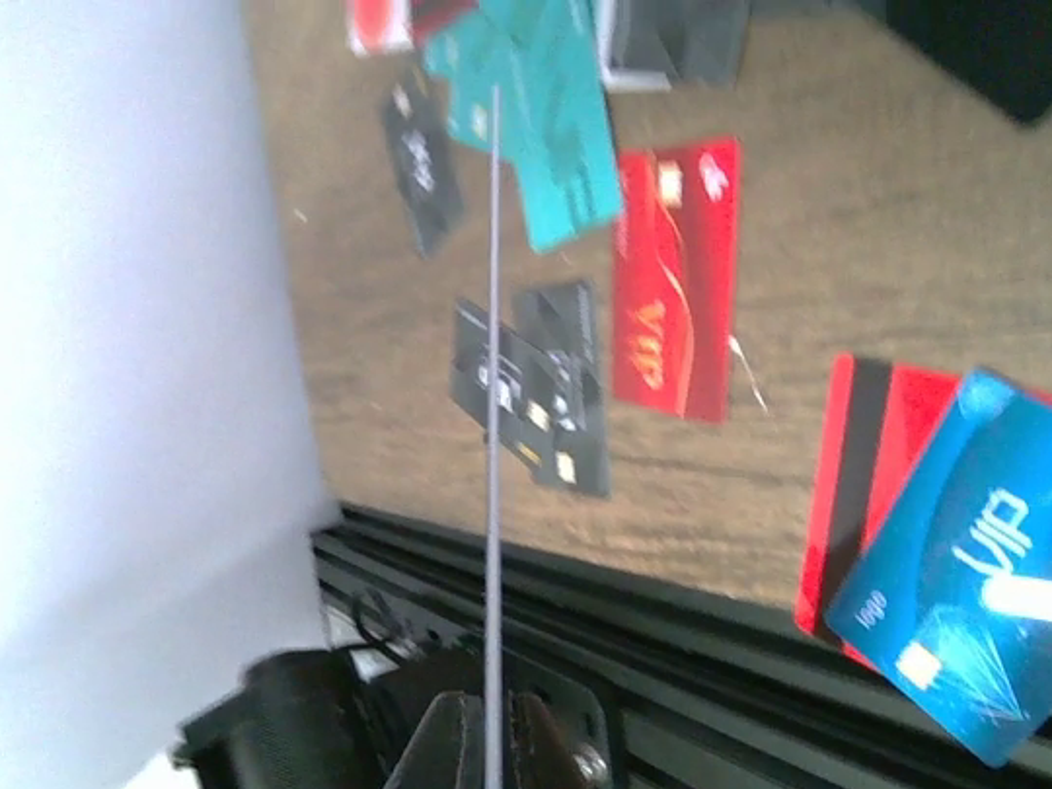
Does moving the black card located at <415, 131> a short way to the left in the image take it farther from the large red VIP card located at <676, 234>? Yes.
Which of the black card located at <415, 131> or the blue VIP card located at <1000, 497> could a straight wire from the camera reach using the shorter length? The blue VIP card.
Moving the blue VIP card located at <1000, 497> only sideways to close the gap with the large red VIP card located at <676, 234>, does it go left or right? Left.
Spin the picture a full turn in its own plane. Which side of the black card located at <415, 131> is the blue VIP card located at <1000, 497> on then, right or left? Right.
With only the camera's flash as light, would the black card located at <415, 131> receive less flash light than the blue VIP card located at <1000, 497>? Yes.
